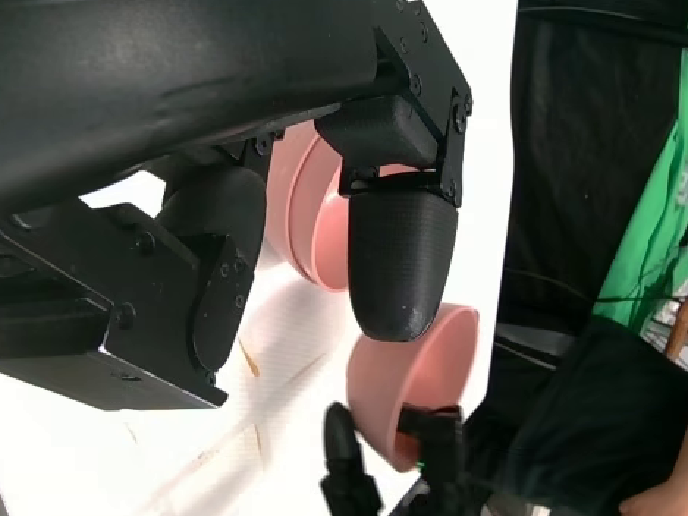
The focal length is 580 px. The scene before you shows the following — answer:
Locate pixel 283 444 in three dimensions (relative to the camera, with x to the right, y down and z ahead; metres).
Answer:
(-0.051, 0.160, 0.508)

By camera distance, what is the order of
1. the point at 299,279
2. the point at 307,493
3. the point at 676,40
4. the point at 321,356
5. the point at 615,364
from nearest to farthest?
the point at 299,279
the point at 321,356
the point at 307,493
the point at 676,40
the point at 615,364

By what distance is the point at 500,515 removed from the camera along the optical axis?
5.017 ft

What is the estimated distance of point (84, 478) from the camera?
35.3 centimetres

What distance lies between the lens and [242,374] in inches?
16.88

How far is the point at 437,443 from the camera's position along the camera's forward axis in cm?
35.5

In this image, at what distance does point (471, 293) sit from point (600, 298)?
443mm

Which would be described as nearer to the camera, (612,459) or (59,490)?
(59,490)

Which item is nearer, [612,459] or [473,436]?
[612,459]

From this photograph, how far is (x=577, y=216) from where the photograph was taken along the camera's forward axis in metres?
0.967

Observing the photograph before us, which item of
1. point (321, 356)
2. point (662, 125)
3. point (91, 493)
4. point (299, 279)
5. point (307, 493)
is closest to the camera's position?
point (91, 493)

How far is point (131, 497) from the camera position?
1.280ft

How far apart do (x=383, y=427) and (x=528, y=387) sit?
0.730 metres

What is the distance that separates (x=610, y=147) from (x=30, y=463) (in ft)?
2.832

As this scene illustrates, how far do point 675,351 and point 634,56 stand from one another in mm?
607

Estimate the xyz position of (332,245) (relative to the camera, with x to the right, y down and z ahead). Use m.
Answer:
(-0.007, -0.008, 0.386)

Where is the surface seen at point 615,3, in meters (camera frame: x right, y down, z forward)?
(0.390, -0.367, 0.792)

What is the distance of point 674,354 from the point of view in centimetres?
110.9

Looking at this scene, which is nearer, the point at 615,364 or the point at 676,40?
the point at 676,40

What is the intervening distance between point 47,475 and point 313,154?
0.228 metres

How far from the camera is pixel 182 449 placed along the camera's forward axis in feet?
1.348

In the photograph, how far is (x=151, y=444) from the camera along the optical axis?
38.5cm

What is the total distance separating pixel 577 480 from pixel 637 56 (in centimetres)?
67.7
